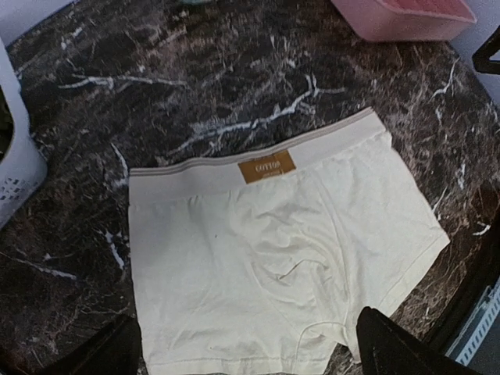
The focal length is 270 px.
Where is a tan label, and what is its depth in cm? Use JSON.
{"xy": [275, 164], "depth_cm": 27.0}
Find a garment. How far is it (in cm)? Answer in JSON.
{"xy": [255, 275], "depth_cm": 24.1}
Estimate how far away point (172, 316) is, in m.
0.226
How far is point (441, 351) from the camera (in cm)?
24.4
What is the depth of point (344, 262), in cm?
25.1
